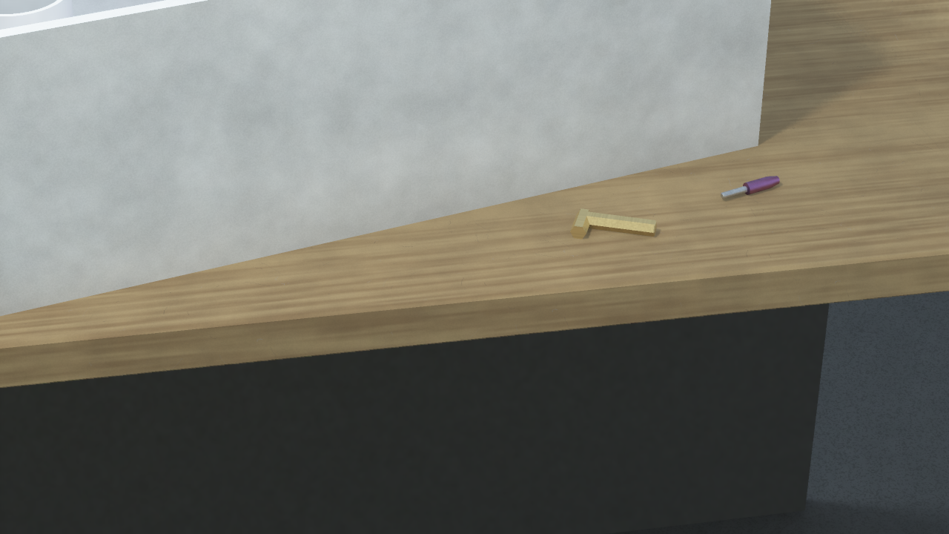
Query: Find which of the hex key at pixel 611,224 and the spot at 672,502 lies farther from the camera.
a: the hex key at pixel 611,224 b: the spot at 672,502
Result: b
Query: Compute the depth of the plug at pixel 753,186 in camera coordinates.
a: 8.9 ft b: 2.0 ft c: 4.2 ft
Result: c
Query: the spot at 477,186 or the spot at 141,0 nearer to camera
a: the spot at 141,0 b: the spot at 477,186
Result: b
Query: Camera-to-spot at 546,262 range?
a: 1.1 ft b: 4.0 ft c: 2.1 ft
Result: b
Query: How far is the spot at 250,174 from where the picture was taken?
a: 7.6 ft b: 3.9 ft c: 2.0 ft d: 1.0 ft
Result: b
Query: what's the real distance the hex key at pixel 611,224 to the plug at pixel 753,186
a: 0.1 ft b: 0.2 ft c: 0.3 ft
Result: c
